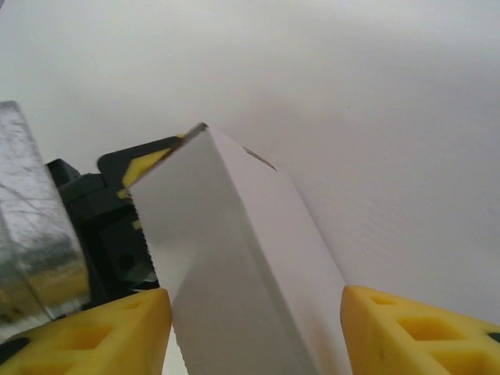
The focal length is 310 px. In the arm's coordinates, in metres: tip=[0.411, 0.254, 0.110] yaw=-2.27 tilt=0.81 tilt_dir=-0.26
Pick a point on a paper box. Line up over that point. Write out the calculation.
Paper box: pixel (226, 258)
Where the gripper would land: (263, 300)
Gap right in the image ≈ -0.012 m
Gap up in the image ≈ 0.014 m
Image right, in the arm's axes = (cos(yaw), sin(yaw)) = (cos(-2.27), sin(-2.27)) = (-0.644, -0.765)
Image up, in the arm's axes = (-sin(yaw), cos(yaw)) = (0.765, -0.644)
Move = gap right × image right + gap up × image up = -0.012 × (-0.644, -0.765) + 0.014 × (0.765, -0.644) = (0.018, 0.000) m
New position = tip + move = (0.411, 0.254) + (0.018, 0.000) = (0.429, 0.254) m
Distance to move = √(0.018² + 0.000²) = 0.018 m
Lined up before moving (within 0.02 m)? 0.018 < 0.02, so yes
